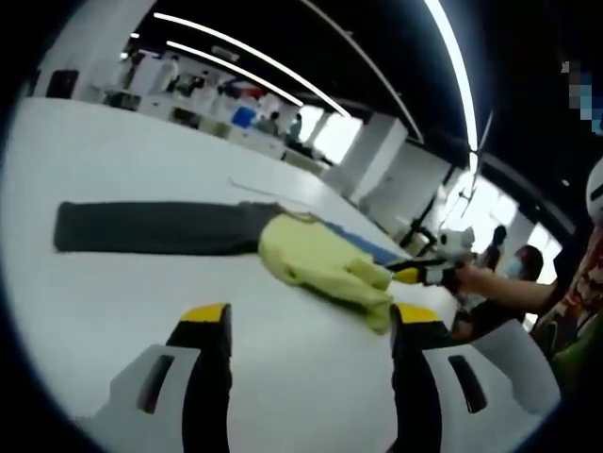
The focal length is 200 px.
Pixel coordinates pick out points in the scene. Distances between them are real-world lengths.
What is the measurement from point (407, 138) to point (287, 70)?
11.713ft

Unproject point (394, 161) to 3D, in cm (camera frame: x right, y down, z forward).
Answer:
(221.3, -155.7, 473.9)

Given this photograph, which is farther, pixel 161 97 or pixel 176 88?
pixel 176 88

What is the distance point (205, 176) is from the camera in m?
0.428

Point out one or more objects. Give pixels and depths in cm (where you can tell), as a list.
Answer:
- shirt [320,260]
- grey sleeve [151,226]: 19.9 cm

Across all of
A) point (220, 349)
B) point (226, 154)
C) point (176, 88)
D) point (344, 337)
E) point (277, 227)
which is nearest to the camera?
point (220, 349)

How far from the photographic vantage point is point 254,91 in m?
5.048

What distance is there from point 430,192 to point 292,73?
14.747 ft

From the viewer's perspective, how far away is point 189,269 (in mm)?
193

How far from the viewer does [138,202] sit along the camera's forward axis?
0.214 metres

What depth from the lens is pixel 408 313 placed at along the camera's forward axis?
88 mm

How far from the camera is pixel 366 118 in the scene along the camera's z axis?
471.2 centimetres

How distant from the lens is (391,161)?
443.1 centimetres

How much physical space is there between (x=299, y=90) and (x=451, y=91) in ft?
15.205

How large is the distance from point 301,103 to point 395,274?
673.5 centimetres

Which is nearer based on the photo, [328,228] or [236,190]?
[236,190]

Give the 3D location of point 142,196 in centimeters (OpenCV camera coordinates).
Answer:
(-26.0, -3.9, 23.0)

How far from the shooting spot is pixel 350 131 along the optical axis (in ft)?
16.555
